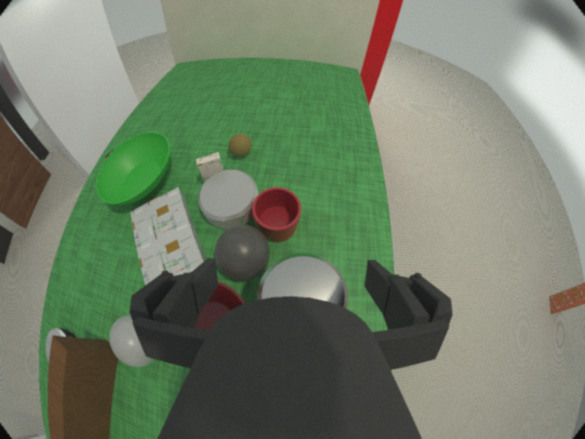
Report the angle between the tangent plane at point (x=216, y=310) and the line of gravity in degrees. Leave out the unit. 90
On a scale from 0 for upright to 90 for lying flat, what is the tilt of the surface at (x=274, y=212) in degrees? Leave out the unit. 90
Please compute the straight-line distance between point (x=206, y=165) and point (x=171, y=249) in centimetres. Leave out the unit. 13
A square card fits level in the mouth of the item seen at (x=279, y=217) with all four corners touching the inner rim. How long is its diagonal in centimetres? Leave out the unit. 5
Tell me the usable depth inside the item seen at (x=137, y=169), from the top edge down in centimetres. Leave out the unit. 4
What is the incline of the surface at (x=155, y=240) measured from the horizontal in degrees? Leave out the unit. 0
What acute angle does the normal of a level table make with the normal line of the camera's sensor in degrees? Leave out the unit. 27
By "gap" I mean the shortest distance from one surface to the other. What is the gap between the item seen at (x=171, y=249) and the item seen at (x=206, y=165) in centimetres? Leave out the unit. 4
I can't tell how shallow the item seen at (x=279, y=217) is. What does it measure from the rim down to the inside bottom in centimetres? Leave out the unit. 4
